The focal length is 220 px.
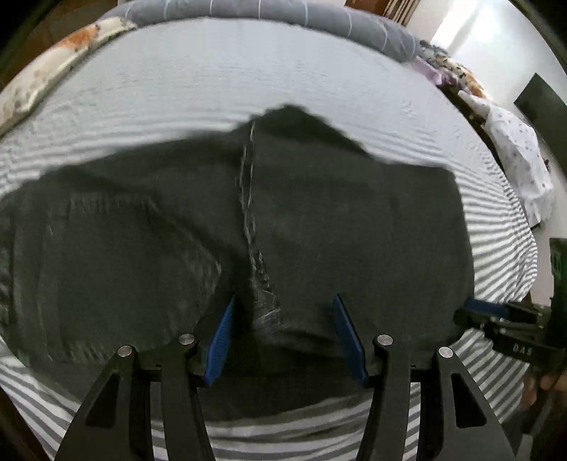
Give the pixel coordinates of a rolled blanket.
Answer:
(283, 17)

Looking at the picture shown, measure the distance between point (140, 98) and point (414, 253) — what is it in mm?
338

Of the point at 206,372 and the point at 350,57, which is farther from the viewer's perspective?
the point at 350,57

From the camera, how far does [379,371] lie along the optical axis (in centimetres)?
6.1

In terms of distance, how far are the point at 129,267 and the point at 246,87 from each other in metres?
0.244

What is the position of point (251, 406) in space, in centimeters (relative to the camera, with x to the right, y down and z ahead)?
(-1.8, 9.3, 9.5)

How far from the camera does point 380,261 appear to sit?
14.7 centimetres

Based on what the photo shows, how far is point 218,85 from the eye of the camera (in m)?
0.216

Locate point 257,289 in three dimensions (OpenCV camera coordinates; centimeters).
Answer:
(-1.5, 2.9, 12.2)

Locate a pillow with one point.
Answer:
(53, 67)

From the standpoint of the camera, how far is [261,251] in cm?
13.2

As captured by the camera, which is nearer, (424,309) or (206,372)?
(206,372)

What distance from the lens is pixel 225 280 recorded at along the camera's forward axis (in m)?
0.121

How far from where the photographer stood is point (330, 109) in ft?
0.798

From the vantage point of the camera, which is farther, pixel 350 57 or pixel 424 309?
pixel 350 57

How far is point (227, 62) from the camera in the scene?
25.4 centimetres

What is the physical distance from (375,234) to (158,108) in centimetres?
25.0

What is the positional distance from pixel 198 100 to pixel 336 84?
230 mm

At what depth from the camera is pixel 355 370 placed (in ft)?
0.229
